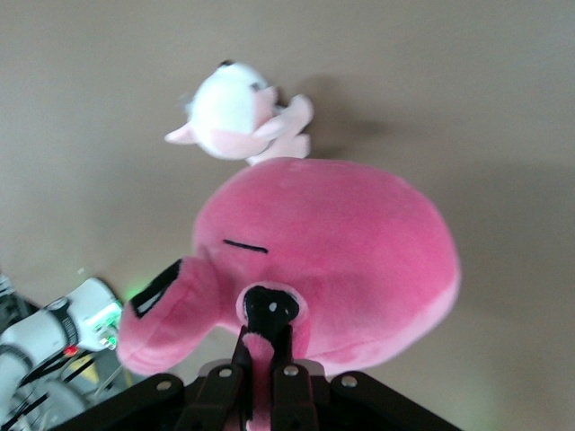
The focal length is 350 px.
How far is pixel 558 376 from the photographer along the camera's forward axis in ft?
1.547

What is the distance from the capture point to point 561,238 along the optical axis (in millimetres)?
414

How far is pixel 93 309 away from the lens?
0.932 m

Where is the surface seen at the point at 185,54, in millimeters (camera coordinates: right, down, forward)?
(-176, -274, 582)

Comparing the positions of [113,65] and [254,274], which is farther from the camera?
[113,65]

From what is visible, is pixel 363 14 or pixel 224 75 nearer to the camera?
pixel 224 75

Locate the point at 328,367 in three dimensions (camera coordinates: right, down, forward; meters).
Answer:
(0.019, 0.075, 0.172)

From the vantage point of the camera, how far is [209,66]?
0.568 m

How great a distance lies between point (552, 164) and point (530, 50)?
128 mm

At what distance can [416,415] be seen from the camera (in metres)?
0.093

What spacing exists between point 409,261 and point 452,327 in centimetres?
40.8

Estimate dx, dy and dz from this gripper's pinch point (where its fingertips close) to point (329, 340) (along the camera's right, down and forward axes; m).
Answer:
(0.030, -0.001, 0.001)

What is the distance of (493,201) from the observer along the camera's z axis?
43.7 centimetres

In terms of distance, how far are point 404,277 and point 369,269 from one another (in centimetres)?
2.1

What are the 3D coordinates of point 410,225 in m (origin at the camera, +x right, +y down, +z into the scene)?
(0.067, 0.005, 0.194)

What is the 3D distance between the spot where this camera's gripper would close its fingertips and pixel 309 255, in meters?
0.047

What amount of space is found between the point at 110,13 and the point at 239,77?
0.418 m

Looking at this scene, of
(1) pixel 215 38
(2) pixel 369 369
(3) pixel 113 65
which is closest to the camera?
(1) pixel 215 38

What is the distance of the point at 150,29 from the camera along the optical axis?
0.599 m

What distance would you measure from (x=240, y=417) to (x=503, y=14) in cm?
45.4

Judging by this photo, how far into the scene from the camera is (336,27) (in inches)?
17.88

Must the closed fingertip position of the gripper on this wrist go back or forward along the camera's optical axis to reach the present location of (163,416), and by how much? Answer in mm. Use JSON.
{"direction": "back", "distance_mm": 59}

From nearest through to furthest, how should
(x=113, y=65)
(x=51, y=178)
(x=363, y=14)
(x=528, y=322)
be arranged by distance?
(x=363, y=14) → (x=528, y=322) → (x=113, y=65) → (x=51, y=178)

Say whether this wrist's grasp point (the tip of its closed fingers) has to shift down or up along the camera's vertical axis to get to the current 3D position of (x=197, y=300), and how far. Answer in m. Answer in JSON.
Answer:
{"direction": "up", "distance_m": 0.020}

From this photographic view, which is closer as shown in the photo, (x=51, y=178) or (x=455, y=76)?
(x=455, y=76)

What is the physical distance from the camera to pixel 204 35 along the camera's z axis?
55.3cm

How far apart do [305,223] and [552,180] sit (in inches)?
14.57
